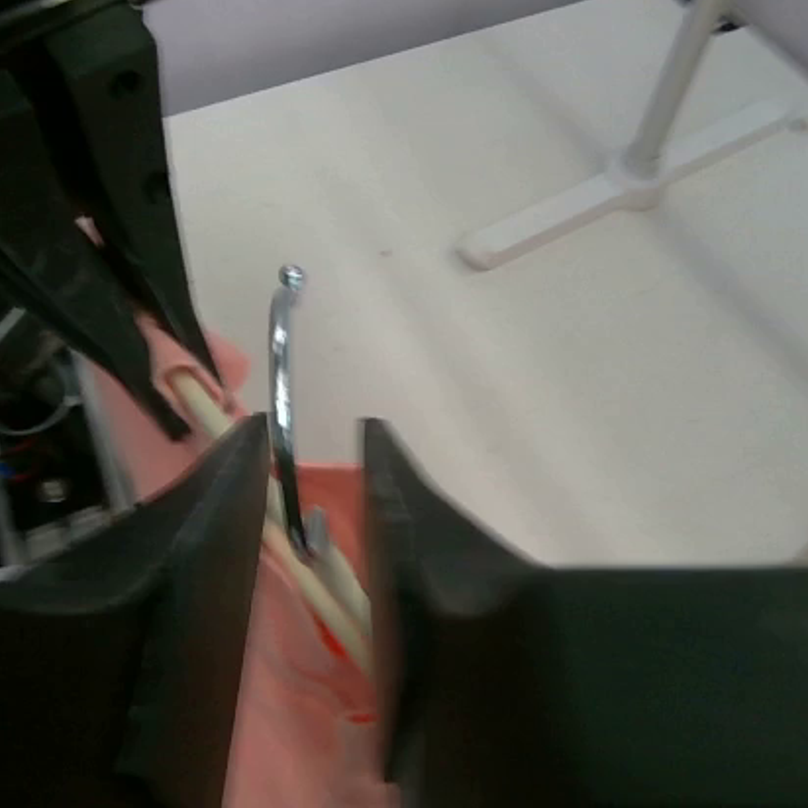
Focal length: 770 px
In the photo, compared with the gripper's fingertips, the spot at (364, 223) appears higher.
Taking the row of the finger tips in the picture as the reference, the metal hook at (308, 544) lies below it.
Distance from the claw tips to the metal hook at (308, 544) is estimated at 0.05 metres.
